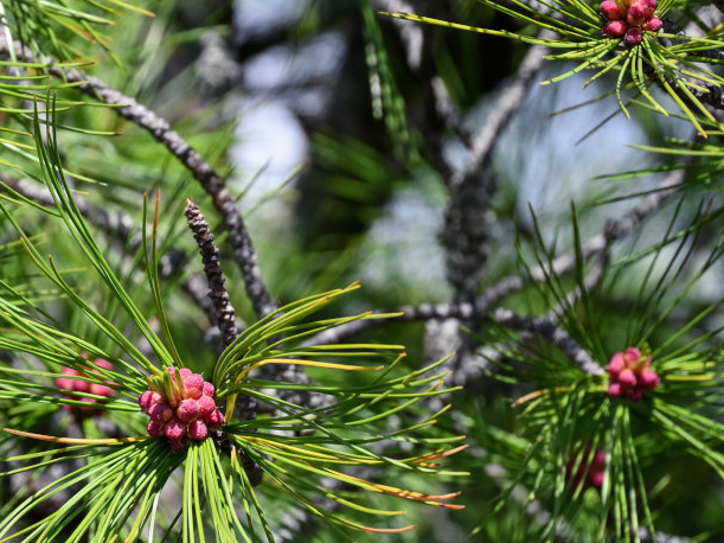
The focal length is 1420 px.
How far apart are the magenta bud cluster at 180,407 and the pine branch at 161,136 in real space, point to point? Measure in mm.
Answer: 104 millimetres
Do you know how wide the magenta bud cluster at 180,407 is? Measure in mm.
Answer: 20 millimetres
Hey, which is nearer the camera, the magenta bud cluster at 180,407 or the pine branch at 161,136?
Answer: the magenta bud cluster
